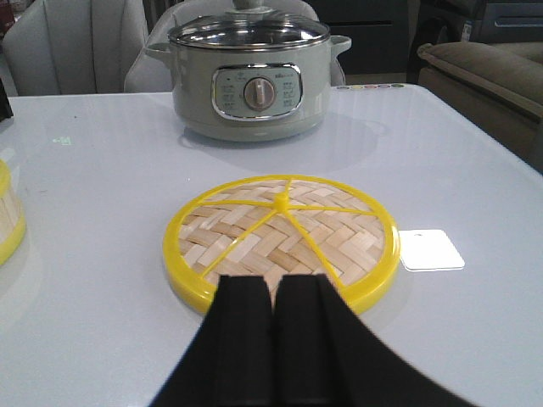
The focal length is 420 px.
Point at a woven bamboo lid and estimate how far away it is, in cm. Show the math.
Location: (270, 226)
Edge pixels: (164, 243), (398, 244)
Span in the image = √((398 − 164)² + (244 − 243)²) = 234 px
True span ≈ 21.0 cm
Depth = focal length × true span / span in the image = 420 × 21.0 / 234 = 37.7 cm
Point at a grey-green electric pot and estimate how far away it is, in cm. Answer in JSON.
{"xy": [249, 67], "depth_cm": 53.4}
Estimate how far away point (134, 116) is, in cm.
73.1
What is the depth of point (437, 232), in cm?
42.0
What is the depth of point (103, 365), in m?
0.292
